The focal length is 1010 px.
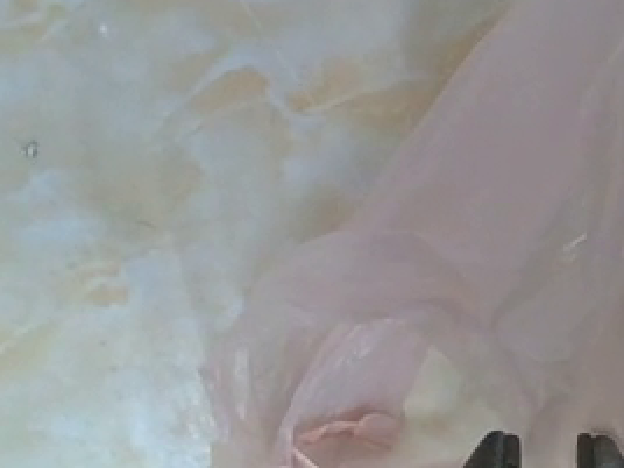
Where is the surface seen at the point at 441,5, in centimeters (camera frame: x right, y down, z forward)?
(2.6, -4.4, 20.0)

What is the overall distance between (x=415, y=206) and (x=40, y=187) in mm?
68

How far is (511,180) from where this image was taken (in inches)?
7.94

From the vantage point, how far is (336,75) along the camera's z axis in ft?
0.658

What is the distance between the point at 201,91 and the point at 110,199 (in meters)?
0.026

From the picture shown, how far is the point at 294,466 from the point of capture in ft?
0.707

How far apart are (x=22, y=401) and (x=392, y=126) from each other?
0.290 feet

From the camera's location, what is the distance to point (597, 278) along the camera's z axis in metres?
0.203

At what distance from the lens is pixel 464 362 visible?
0.206 meters

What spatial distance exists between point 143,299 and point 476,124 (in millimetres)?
73

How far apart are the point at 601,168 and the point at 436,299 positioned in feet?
0.141

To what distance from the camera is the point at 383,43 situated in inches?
7.89

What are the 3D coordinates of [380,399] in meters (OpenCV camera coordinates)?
(0.015, 0.035, 0.211)

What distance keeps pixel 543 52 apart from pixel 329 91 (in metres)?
0.043

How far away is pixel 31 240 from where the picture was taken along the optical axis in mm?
200

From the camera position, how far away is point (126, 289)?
0.671 ft

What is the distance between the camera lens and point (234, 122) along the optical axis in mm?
200

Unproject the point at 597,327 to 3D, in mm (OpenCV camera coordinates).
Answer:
(60, 19, 205)
